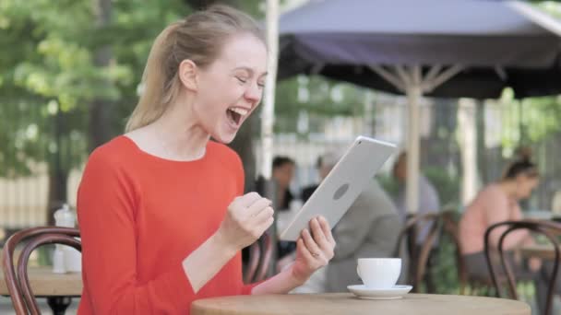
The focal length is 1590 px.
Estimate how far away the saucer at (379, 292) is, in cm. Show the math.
Edge pixels: (347, 289), (411, 289)
Actual size ≈ 15.3 cm
Size in pixels = 411 - 347 = 64 px
Distance from the camera = focal length * actual size / size in pixels = 1590 * 15.3 / 64 = 380.1 cm
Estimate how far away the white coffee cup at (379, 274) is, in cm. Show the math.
Edge pixels: (356, 270), (401, 270)
Actual size ≈ 10.9 cm
Size in pixels = 401 - 356 = 45 px
Distance from the camera = focal length * actual size / size in pixels = 1590 * 10.9 / 45 = 385.1 cm
